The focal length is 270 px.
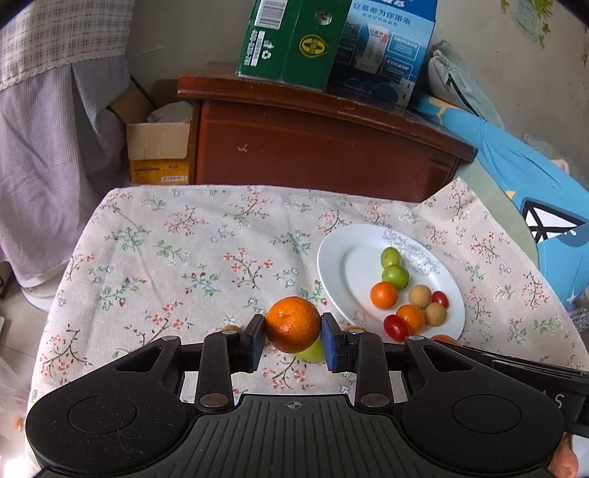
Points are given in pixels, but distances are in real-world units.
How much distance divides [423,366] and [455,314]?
0.896 ft

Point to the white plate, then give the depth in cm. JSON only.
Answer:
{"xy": [333, 243], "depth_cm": 33.5}

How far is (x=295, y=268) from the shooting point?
0.302 m

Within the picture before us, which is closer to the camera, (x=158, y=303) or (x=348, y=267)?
(x=158, y=303)

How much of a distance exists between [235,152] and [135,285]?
220 millimetres

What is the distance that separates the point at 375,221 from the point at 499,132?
291 mm

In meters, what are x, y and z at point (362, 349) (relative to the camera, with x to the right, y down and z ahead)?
(0.024, 0.034, 0.092)

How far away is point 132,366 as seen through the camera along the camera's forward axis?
7.3cm

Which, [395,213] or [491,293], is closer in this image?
[491,293]

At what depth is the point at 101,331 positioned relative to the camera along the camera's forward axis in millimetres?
190

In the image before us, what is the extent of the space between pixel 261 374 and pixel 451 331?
21.5cm

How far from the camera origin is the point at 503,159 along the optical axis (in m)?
0.339

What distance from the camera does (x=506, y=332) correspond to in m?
0.294

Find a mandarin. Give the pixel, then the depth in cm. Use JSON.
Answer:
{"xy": [293, 324], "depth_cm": 14.4}

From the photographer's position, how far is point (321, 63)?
0.909 feet

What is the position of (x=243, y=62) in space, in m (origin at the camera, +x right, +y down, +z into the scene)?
(-0.063, -0.231, 0.269)

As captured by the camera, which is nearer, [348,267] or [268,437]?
[268,437]

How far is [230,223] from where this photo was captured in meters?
0.336

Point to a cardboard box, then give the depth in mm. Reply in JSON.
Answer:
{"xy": [158, 154], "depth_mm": 440}

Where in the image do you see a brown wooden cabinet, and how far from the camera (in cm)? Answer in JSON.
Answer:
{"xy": [324, 147], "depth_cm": 37.3}

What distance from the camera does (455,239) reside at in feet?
1.412
